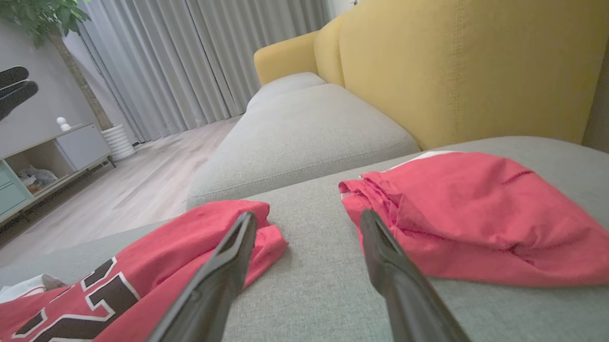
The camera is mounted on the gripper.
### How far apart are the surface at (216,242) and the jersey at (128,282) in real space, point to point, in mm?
73 millimetres.

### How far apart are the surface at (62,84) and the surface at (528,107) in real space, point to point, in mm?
3781 millimetres.

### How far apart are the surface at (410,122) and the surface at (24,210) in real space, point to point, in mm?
2958 millimetres.

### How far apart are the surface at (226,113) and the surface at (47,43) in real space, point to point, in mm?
1933 millimetres.

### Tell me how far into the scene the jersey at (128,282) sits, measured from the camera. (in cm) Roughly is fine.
18 centimetres.

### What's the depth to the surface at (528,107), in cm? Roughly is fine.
47 centimetres.

